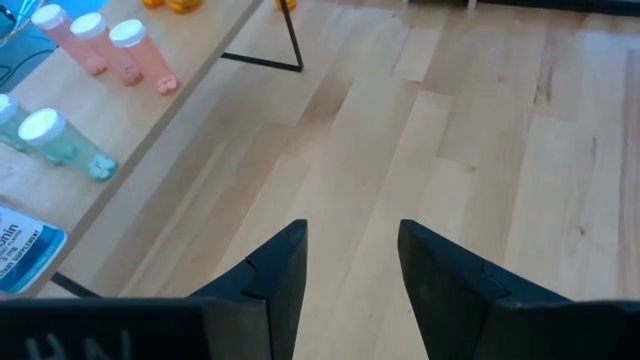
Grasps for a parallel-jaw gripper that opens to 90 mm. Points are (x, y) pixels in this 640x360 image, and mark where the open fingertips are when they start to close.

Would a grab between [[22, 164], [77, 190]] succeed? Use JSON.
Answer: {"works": false, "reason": "slips"}

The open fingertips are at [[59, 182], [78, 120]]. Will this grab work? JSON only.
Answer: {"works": true}

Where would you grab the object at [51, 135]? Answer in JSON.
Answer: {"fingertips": [[42, 181], [97, 118]]}

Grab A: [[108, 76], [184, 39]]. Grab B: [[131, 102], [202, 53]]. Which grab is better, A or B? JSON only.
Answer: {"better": "A", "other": "misses"}

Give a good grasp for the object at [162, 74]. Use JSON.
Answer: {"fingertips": [[122, 75], [171, 45]]}

